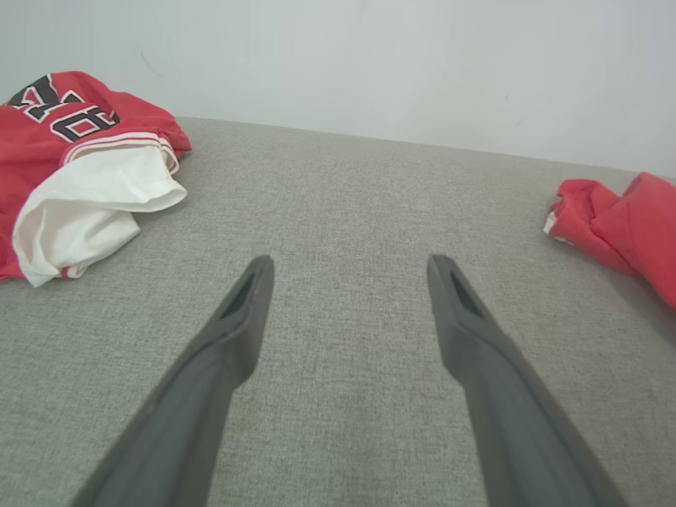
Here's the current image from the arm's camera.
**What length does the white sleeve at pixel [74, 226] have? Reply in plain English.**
The true length of the white sleeve at pixel [74, 226], not its pixel size, is 11.3 centimeters.

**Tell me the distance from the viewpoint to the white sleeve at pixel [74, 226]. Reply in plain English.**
The white sleeve at pixel [74, 226] is at a depth of 21.5 centimeters.

